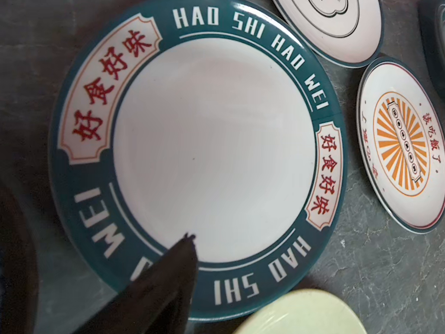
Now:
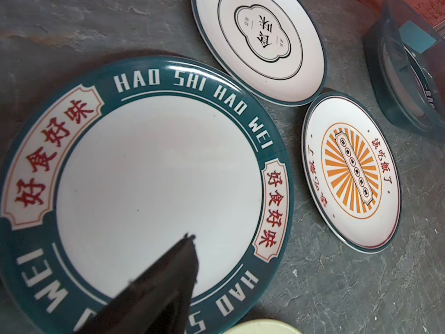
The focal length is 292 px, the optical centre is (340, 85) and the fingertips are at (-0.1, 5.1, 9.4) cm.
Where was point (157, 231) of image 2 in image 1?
[212, 184]
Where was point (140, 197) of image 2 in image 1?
[195, 146]
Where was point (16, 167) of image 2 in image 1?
[73, 96]
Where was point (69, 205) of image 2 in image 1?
[125, 145]
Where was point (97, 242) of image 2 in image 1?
[153, 188]
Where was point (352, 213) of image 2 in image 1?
[401, 189]
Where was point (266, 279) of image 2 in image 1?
[319, 248]
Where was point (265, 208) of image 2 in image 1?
[318, 173]
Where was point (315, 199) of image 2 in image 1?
[367, 169]
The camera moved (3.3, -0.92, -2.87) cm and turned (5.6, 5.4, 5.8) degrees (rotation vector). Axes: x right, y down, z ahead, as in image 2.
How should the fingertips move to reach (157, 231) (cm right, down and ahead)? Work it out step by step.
Same point in image 1: (212, 184)
Lens distortion: small
With the camera's turn undone = (212, 184) rotated by (-5.6, -5.4, -5.8) degrees = (185, 238)
Shift in x = 185 - 157 = 28 px
Pixels from centre = 185 - 340 = -155 px
Depth = (focal length * move right - pixels from centre * move ahead) / shift = (292 * 3.3 - (-155) * (-2.87)) / 28 = (963.6 - 444.85) / 28 = 518.75 / 28 = 18.5 cm
Right of the camera ~ -11.6 cm
Down from the camera ~ 8.7 cm
Offset = (right, down, depth) - fingertips = (-11.6, 8.7, 18.5) - (-0.1, 5.1, 9.4) = (-11.5, 3.6, 9.1) cm
Between the fingers? no
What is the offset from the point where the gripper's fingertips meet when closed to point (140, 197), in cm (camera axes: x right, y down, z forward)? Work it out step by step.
Same point in image 1: (195, 146)
Lens distortion: small
With the camera's turn undone = (195, 146) rotated by (-5.6, -5.4, -5.8) degrees = (163, 198)
Shift in x = 163 - 140 = 23 px
Pixels from centre = 163 - 340 = -177 px
Depth = (focal length * move right - pixels from centre * move ahead) / shift = (292 * 3.3 - (-177) * (-2.87)) / 23 = (963.6 - 507.99) / 23 = 455.61 / 23 = 19.8 cm
Right of the camera ~ -13.6 cm
Down from the camera ~ 7.2 cm
Offset = (right, down, depth) - fingertips = (-13.6, 7.2, 19.8) - (-0.1, 5.1, 9.4) = (-13.5, 2.1, 10.4) cm
Between the fingers? no
